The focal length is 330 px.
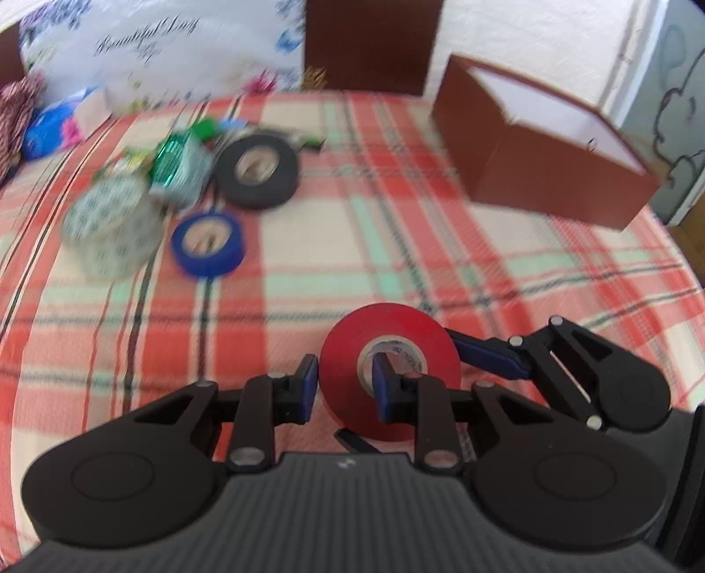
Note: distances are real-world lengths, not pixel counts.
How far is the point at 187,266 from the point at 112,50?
0.427 metres

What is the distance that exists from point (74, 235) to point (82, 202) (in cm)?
4.5

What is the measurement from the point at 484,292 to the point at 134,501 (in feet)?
0.855

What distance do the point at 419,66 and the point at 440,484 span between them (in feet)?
1.855

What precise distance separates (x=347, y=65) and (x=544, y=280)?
41.7 centimetres

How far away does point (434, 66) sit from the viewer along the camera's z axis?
464 millimetres

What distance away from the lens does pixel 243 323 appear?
0.211 meters

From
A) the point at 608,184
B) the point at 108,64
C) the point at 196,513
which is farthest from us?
the point at 108,64

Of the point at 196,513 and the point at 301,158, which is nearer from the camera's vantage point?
the point at 196,513

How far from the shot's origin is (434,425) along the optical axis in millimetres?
72

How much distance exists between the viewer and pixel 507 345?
150 millimetres

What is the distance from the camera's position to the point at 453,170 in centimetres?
34.9

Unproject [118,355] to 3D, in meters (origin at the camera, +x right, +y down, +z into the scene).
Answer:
(-0.151, 0.047, 0.181)

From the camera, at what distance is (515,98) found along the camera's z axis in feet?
1.210

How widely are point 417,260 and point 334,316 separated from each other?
8.8cm

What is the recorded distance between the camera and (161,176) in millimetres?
229

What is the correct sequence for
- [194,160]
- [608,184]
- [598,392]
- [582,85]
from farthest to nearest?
[582,85], [608,184], [194,160], [598,392]

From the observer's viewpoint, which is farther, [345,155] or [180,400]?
[345,155]

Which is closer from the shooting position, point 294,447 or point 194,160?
point 294,447

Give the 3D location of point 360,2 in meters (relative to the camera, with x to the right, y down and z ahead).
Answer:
(0.026, -0.413, 0.348)

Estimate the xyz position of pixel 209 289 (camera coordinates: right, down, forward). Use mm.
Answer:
(-95, 3, 223)

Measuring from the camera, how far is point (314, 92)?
0.459 meters

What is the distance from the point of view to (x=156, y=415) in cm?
7.4
